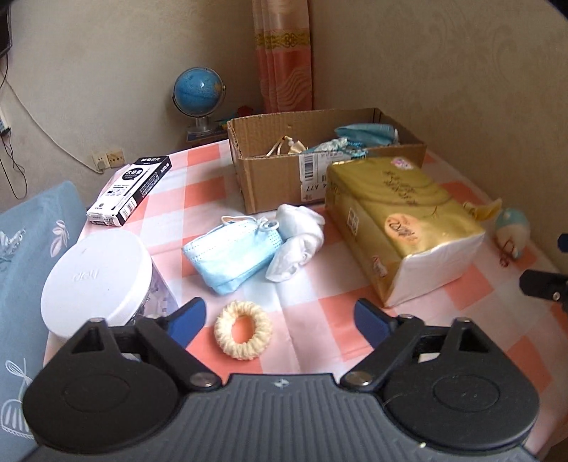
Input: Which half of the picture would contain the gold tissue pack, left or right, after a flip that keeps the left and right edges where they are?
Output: right
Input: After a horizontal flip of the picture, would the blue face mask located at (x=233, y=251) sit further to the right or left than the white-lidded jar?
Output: left
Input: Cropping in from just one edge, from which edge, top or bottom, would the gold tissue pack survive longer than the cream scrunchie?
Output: bottom
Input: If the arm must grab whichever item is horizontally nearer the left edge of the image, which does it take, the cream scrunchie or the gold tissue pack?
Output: the cream scrunchie
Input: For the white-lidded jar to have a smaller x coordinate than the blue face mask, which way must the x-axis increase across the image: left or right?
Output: right
